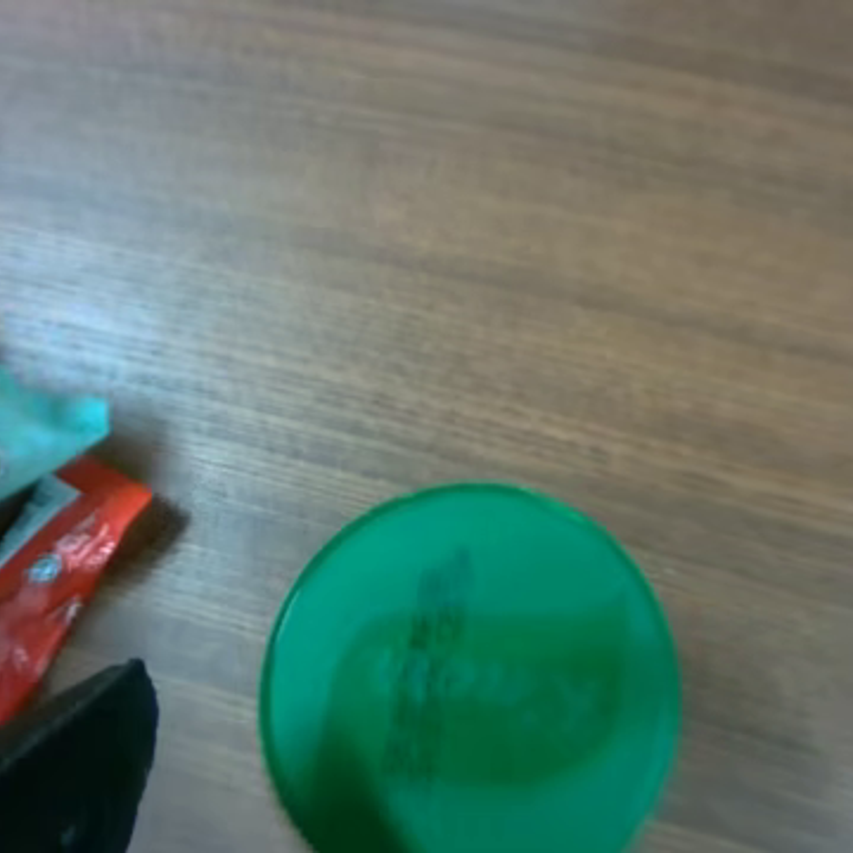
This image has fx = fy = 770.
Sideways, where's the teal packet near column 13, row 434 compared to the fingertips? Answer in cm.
13.0 to the left
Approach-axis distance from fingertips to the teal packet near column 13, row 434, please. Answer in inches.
4.0
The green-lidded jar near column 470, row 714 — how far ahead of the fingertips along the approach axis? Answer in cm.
1.8
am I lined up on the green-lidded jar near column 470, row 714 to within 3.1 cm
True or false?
true
